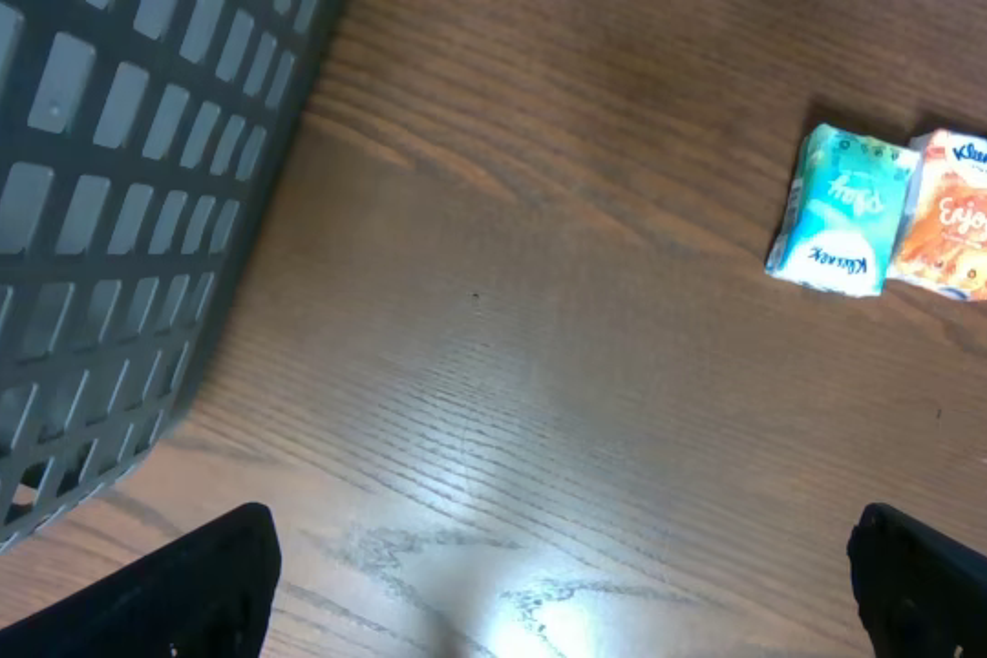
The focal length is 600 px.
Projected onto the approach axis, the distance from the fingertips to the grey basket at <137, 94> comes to 5 inches.
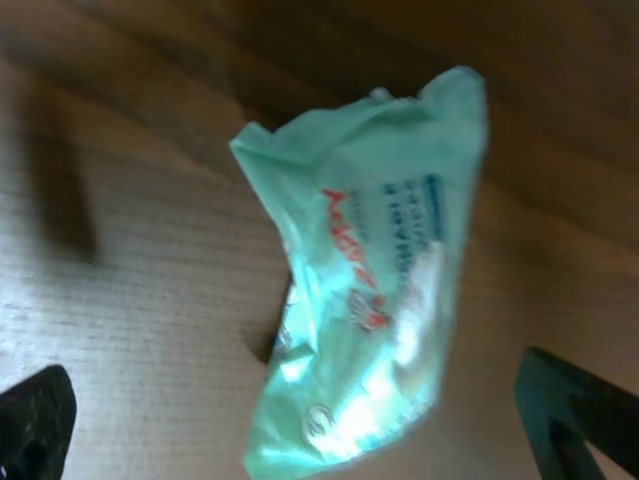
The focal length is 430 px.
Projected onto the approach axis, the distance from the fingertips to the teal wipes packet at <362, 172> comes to 1 inch.
